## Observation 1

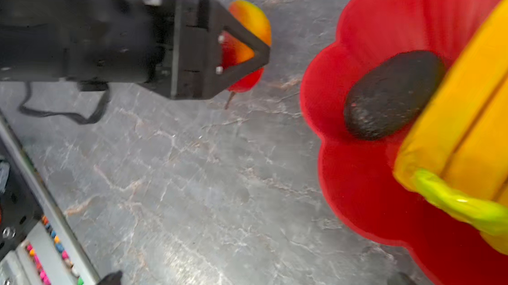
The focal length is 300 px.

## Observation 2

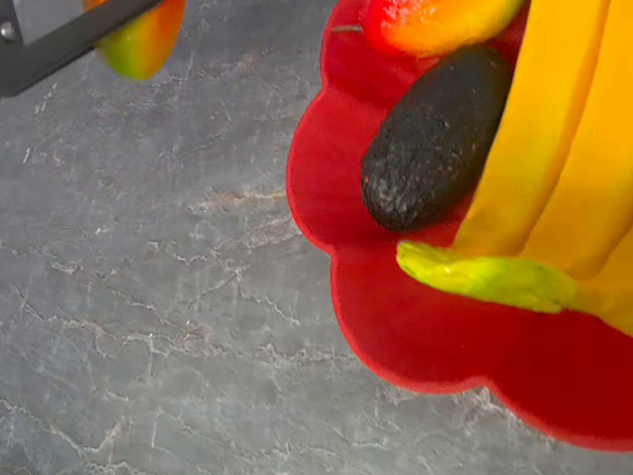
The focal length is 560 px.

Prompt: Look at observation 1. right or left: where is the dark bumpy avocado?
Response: right

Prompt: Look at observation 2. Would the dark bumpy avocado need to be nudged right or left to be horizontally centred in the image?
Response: left

